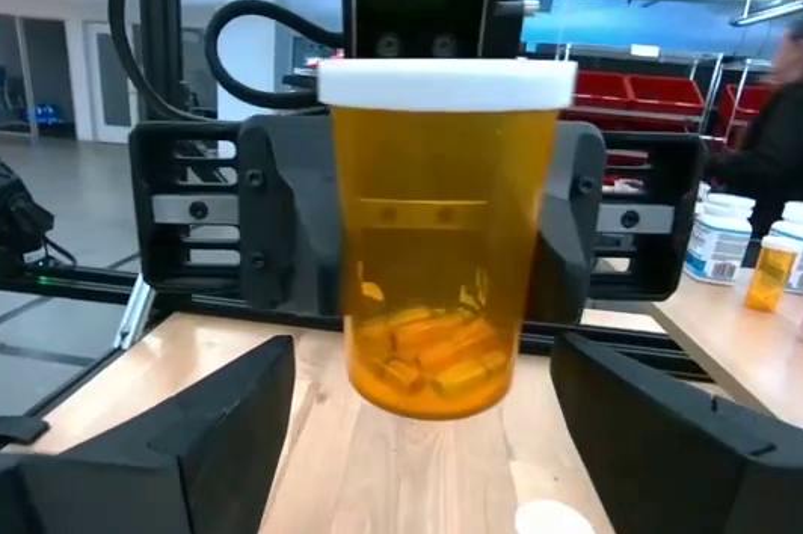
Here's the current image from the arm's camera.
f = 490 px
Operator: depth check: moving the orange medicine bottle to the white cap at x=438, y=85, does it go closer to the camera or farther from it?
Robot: closer
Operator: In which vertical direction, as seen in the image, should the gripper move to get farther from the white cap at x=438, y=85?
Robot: down
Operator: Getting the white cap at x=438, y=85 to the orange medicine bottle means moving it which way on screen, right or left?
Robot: right
